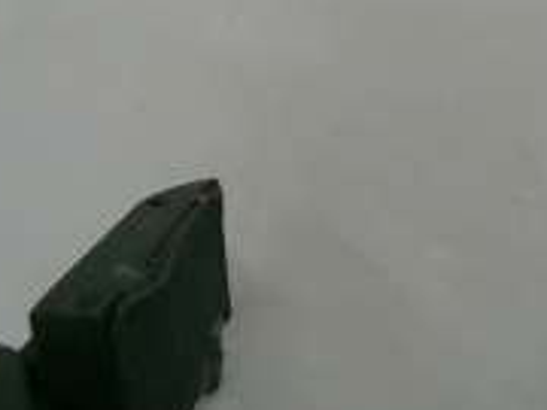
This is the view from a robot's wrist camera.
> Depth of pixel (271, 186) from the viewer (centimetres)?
12.9 centimetres
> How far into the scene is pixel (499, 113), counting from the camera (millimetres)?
130 millimetres
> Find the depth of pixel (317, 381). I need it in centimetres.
11.2 centimetres
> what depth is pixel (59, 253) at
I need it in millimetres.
129 millimetres
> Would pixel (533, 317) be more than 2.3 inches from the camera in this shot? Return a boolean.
true
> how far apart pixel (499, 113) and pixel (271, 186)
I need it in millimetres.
49 millimetres
